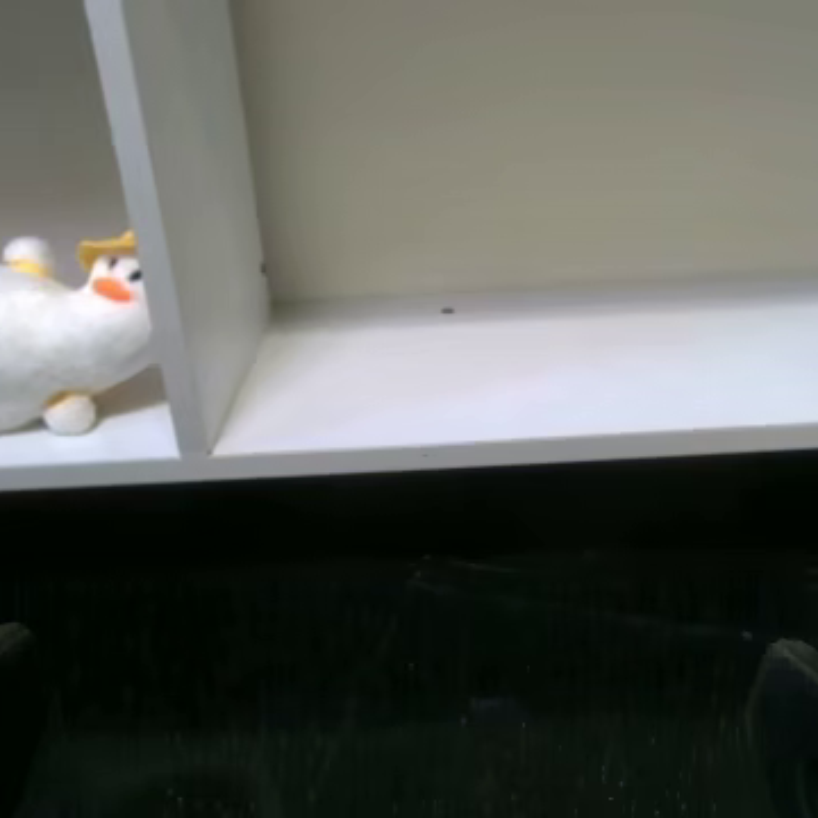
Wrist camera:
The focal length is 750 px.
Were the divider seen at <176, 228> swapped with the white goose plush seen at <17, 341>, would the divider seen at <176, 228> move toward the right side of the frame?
No.
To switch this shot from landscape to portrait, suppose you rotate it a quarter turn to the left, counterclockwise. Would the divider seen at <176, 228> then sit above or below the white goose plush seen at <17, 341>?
Above.
